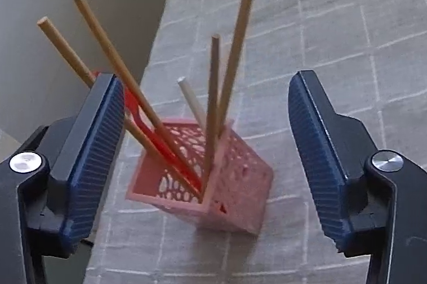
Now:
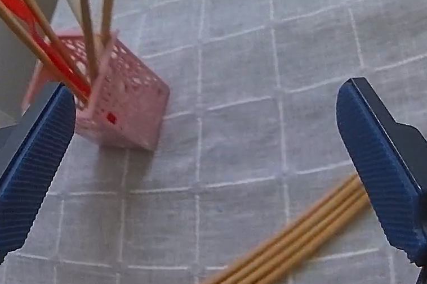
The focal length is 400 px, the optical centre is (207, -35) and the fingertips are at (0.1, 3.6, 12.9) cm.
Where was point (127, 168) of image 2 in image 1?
[228, 251]
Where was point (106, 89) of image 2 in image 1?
[221, 181]
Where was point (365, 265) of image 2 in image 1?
out of view
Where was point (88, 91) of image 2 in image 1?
[200, 184]
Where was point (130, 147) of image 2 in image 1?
[233, 231]
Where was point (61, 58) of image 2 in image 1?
[165, 143]
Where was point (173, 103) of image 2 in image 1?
[278, 186]
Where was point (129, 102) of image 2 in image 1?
[238, 189]
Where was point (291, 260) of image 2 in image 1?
out of view
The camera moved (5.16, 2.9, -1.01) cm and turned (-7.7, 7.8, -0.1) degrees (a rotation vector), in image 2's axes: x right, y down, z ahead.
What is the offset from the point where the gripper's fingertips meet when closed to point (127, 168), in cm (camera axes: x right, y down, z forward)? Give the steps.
Same point in image 1: (228, 251)
Lens distortion: too large to triangulate
Depth by eye ~ 33.0 cm
Right of the camera ~ -7.4 cm
Down from the camera ~ 18.8 cm
Offset = (right, down, depth) - fingertips = (-7.4, 18.8, 33.0) - (0.1, 3.6, 12.9) = (-7.5, 15.2, 20.1) cm
Would closing now pinch that exact spot? no
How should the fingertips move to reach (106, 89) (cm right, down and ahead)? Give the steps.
Same point in image 1: (221, 181)
Lens distortion: too large to triangulate
Depth by eye ~ 28.7 cm
Right of the camera ~ -7.6 cm
Down from the camera ~ 9.5 cm
Offset = (right, down, depth) - fingertips = (-7.6, 9.5, 28.7) - (0.1, 3.6, 12.9) = (-7.7, 5.9, 15.8) cm
Would closing now pinch that exact spot? no
